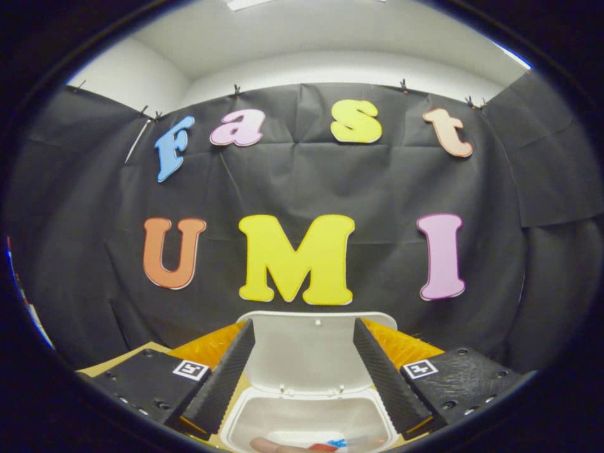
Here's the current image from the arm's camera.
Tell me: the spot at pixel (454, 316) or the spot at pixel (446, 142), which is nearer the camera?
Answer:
spot at pixel (454, 316)
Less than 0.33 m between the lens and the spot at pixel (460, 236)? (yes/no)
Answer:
no
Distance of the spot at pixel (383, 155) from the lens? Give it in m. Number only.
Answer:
0.577
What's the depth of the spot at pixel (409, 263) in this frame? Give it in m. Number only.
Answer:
0.504
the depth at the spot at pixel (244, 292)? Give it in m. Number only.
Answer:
0.554
